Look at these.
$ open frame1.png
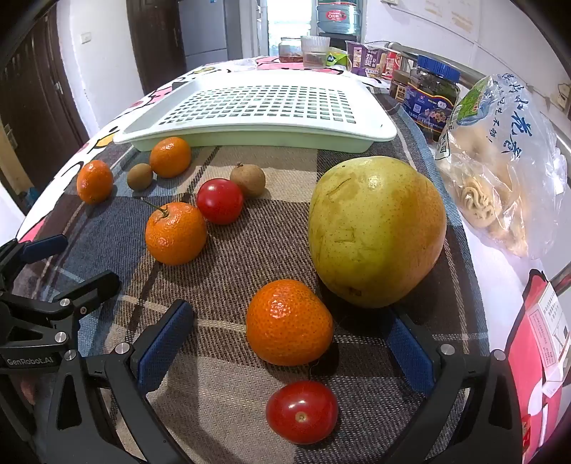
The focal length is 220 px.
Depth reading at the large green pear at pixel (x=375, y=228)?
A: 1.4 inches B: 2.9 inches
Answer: B
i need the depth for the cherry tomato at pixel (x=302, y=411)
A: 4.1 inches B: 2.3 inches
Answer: B
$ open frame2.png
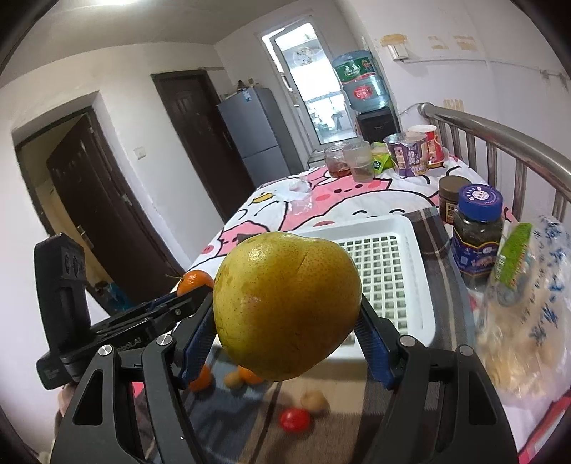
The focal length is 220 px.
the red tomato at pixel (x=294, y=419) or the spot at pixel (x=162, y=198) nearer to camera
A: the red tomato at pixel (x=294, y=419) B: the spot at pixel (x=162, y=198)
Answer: A
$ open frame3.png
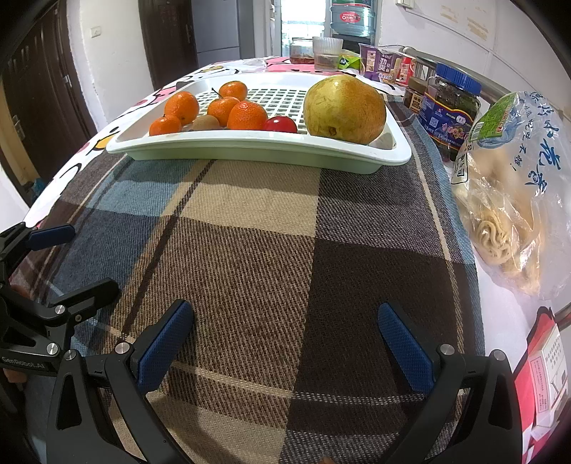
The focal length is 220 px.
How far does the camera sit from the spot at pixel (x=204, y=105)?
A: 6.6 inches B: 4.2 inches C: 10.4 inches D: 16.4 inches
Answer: C
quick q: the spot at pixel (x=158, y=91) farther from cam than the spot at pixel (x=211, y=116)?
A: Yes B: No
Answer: A
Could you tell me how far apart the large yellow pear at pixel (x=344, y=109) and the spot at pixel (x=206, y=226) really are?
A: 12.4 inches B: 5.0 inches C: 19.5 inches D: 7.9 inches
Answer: B
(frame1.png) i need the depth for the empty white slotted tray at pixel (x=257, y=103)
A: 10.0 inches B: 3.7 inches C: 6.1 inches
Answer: A
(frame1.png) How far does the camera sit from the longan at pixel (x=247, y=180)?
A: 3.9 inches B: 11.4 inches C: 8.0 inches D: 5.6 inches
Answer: D
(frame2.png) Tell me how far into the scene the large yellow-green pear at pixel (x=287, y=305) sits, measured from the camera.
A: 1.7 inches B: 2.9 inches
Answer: B
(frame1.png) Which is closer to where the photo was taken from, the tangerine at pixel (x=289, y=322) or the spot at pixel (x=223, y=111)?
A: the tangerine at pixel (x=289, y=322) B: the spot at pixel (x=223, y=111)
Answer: A
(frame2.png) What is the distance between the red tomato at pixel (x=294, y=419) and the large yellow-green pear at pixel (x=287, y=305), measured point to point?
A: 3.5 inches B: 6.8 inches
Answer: B
